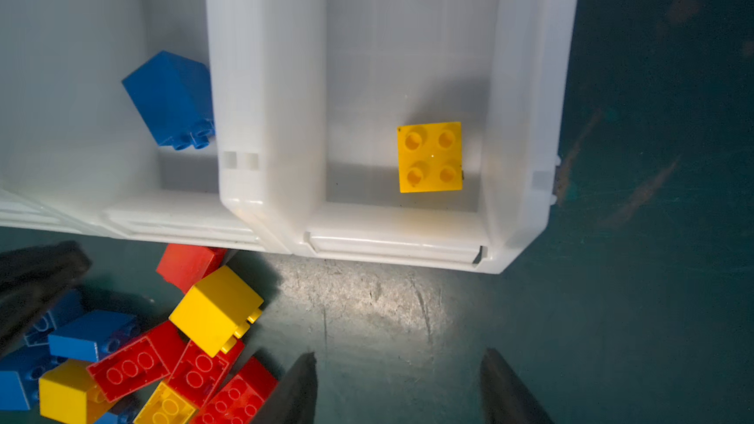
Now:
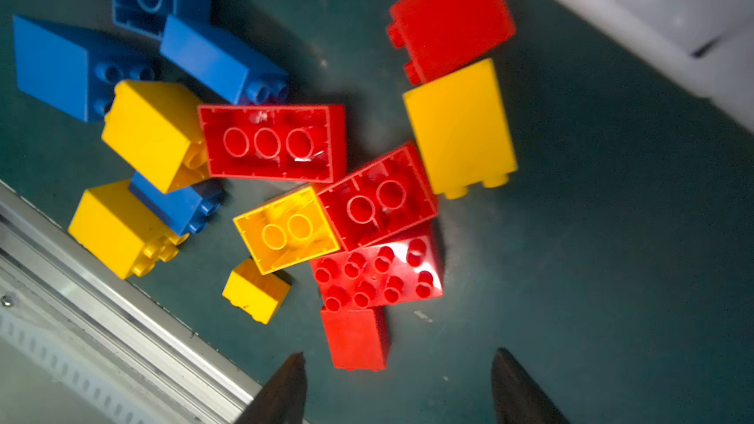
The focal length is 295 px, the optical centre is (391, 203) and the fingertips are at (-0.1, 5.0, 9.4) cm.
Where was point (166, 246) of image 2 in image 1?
out of view
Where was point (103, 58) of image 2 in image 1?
[29, 368]
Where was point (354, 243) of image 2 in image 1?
[201, 401]
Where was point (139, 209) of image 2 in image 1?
out of view
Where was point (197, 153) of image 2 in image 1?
[98, 392]
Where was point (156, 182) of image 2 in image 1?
out of view
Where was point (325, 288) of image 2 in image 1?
out of view
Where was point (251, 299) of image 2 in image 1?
out of view
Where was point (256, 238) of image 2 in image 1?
out of view
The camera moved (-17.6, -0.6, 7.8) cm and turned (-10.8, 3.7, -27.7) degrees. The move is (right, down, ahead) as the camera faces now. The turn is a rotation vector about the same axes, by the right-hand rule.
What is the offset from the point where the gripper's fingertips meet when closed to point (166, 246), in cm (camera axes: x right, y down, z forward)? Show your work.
In image 1: out of view, so can't triangulate
Estimated depth ≈ 17.6 cm
Right of the camera ≈ -13.5 cm
Down from the camera ≈ 2.4 cm
Offset = (right, down, depth) - fingertips = (-13.5, 2.4, 17.6) - (-0.1, 5.0, 9.4) = (-13.4, -2.6, 8.2) cm
Would the fingertips close on that exact spot? no
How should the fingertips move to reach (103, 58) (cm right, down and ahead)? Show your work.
In image 1: (29, 368)
Lens distortion: small
Corrected for the turn = (29, 368) rotated by (10.8, -3.7, 27.7) degrees = (-36, 119)
Shift in x = -36 - 103 = -139 px
Pixels from centre = -36 - 391 = -427 px
Depth = (focal length * move right - pixels from centre * move ahead) / shift = (295 * (-17.6) - (-427) * 7.8) / (-139) = (-5192 - (-3330.6)) / (-139) = -1861.4 / (-139) = 13.4 cm
Right of the camera ≈ -13.1 cm
Down from the camera ≈ -6.2 cm
Offset = (right, down, depth) - fingertips = (-13.1, -6.2, 13.4) - (-0.1, 5.0, 9.4) = (-13.0, -11.2, 4.0) cm
Would the fingertips close on that exact spot? no
